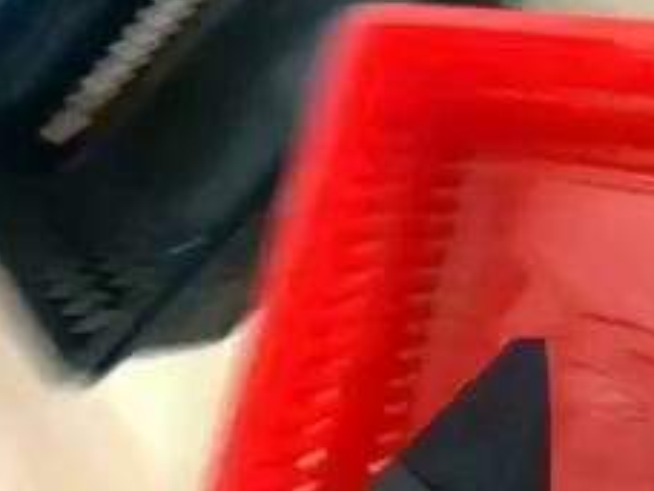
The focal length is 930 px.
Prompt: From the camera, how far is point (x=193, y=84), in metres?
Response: around 0.290 m

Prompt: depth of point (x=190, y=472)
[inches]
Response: around 17.6 in

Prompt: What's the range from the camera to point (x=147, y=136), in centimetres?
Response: around 29.0 cm

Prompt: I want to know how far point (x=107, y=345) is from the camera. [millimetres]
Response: around 238 mm

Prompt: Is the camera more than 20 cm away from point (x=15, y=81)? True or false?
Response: true

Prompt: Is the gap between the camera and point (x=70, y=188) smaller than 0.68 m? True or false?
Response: true

